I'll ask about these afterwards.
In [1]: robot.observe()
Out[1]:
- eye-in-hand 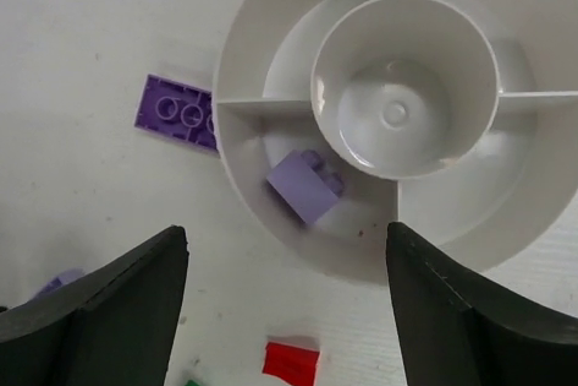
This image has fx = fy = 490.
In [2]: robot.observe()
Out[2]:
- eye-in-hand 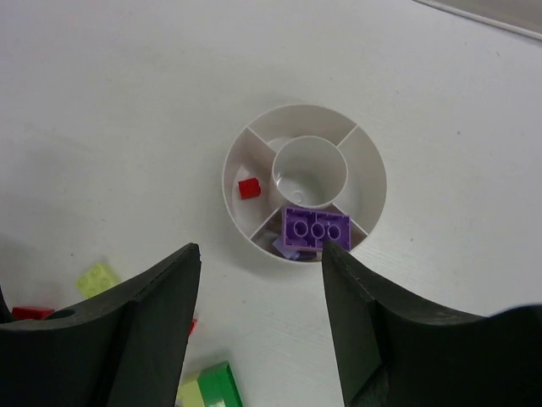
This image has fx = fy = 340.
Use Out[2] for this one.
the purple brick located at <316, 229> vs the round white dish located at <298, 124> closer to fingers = The purple brick.
